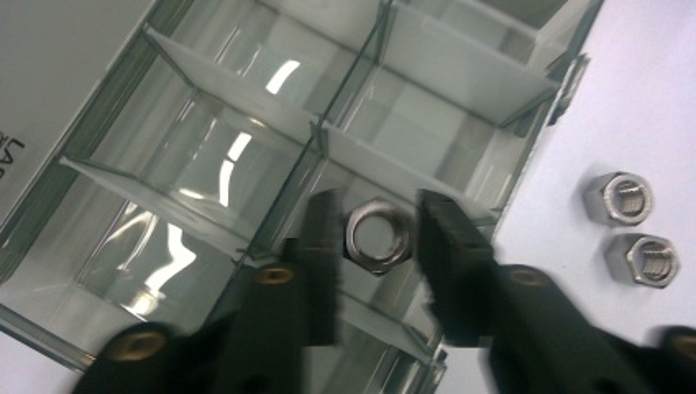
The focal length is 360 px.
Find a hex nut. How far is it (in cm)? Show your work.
Position in the image: (641, 255)
Edges: (639, 283), (646, 236)
Span in pixels = √((646 - 639)² + (283 - 236)²) = 48 px
Real span ≈ 1.9 cm
Depth = focal length × real span / span in pixels = 360 × 1.9 / 48 = 14.2 cm
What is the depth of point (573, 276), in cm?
14.8
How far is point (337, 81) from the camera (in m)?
0.154
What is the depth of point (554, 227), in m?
0.150
